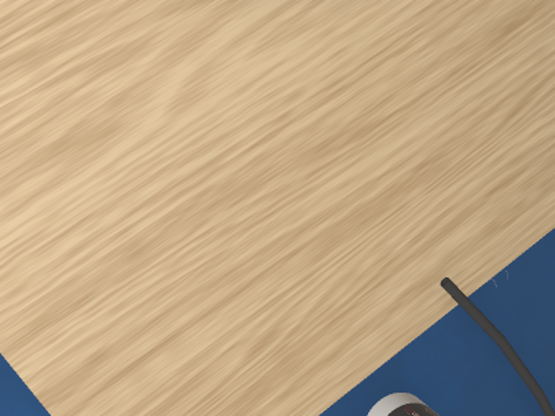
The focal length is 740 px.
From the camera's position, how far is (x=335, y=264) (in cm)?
41.2

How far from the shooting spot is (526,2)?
424 millimetres

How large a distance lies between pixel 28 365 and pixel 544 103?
322mm

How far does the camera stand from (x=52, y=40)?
13.45 inches

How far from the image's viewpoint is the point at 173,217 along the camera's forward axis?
1.233 ft

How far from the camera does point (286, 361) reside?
0.412 m

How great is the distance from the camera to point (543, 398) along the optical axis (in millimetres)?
471

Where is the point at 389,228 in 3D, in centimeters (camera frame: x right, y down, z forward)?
(6.3, 1.1, 41.9)

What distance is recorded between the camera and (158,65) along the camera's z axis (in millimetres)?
360

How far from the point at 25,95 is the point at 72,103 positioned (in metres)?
0.021

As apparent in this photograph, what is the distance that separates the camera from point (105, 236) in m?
0.366

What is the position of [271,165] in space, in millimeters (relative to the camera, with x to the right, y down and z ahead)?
(-3, -22, 389)

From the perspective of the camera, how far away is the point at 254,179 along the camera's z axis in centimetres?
38.7

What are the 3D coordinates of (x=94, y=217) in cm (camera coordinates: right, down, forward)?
(-8.9, 0.4, 36.2)
